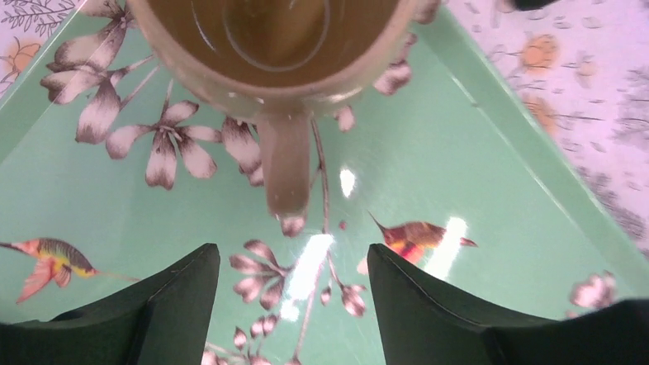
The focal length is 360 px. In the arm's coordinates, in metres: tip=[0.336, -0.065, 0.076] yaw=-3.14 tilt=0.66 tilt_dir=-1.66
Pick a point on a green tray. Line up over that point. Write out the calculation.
Green tray: at (485, 191)
Spot straight below the gripper: (289, 213)
Gap right in the image: about 0.115 m
Gap up in the image: about 0.013 m
Image right, in the arm's axes = (cos(yaw), sin(yaw)) = (cos(-3.14), sin(-3.14)) = (-1.000, -0.002)
Image up, in the arm's axes = (-sin(yaw), cos(yaw)) = (0.002, -1.000)
Move = gap right * image right + gap up * image up = 0.115 * (-1.000, -0.002) + 0.013 * (0.002, -1.000) = (-0.115, -0.013) m
New position = tip + move = (0.336, -0.065) + (-0.115, -0.013) = (0.221, -0.078) m
Distance to move = sqrt((-0.115)^2 + (-0.013)^2) = 0.116 m
Lined up already (within 0.02 m)? 0.116 >= 0.02, so no
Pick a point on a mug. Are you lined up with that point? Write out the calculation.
Mug: at (280, 33)
Spot straight below the gripper: (289, 213)
Gap right in the image: about -0.005 m
Gap up in the image: about 0.092 m
Image right, in the arm's axes = (cos(yaw), sin(yaw)) = (cos(-3.14), sin(-3.14)) = (-1.000, -0.002)
Image up, in the arm's axes = (-sin(yaw), cos(yaw)) = (0.002, -1.000)
Move = gap right * image right + gap up * image up = -0.005 * (-1.000, -0.002) + 0.092 * (0.002, -1.000) = (0.005, -0.092) m
New position = tip + move = (0.336, -0.065) + (0.005, -0.092) = (0.341, -0.157) m
Distance to move = sqrt(0.005^2 + (-0.092)^2) = 0.092 m
Lined up (within 0.02 m)? 0.092 >= 0.02, so no
